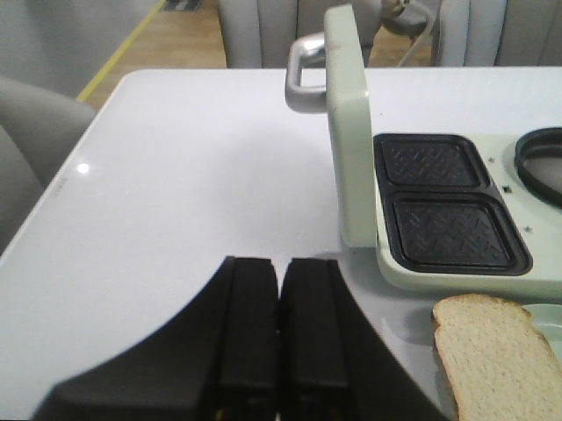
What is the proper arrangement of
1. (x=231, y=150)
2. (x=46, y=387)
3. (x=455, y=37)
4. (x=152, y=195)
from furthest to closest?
(x=455, y=37) > (x=231, y=150) > (x=152, y=195) > (x=46, y=387)

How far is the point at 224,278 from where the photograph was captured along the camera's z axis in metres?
0.103

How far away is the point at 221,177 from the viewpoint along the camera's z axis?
639 mm

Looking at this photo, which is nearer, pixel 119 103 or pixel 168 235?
pixel 168 235

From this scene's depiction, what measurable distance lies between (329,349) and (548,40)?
153.0cm

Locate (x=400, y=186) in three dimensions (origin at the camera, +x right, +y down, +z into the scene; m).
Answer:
(0.145, -0.006, 0.525)

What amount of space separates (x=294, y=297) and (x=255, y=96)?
76.8cm

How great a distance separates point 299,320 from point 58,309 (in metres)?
0.464

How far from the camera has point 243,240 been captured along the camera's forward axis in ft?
1.774

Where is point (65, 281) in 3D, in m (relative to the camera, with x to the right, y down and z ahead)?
(-0.247, 0.104, 0.496)

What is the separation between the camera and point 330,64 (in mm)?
368

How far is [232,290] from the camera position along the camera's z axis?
0.098 metres

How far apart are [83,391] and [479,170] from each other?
55.8 centimetres

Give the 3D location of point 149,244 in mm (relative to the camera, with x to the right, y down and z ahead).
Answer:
(-165, 66, 538)

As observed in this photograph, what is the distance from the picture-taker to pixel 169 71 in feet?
3.029

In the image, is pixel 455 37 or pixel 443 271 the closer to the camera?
pixel 443 271

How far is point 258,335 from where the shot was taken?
0.277ft

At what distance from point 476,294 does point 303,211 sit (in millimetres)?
233

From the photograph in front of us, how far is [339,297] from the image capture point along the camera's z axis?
9.6 centimetres

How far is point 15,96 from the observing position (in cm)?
71.2

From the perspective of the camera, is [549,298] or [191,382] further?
[549,298]

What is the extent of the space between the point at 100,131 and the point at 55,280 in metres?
0.321

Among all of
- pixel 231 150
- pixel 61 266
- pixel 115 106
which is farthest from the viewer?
pixel 115 106
